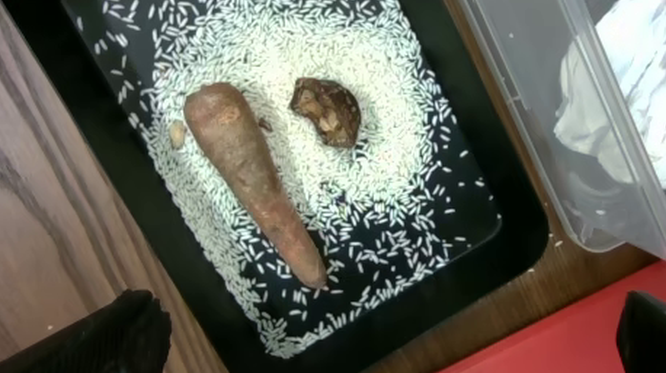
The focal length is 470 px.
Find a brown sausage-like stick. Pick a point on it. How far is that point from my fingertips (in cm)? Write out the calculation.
Where the fingertips would meet: pixel (388, 316), depth ≈ 9.5 cm
Brown sausage-like stick: pixel (220, 116), depth ≈ 23.3 cm
Ahead = object depth - fingertip depth = 23.3 - 9.5 = 13.8 cm
Right of the fingertips ≈ -8.4 cm
Down from the fingertips ≈ -5.0 cm
Straight-line distance = √(ahead² + right² + down²) = √(13.8² + (-8.4)² + (-5.0)²) = 16.9 cm
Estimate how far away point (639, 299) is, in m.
0.09
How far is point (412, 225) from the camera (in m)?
0.29
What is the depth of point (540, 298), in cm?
31.1
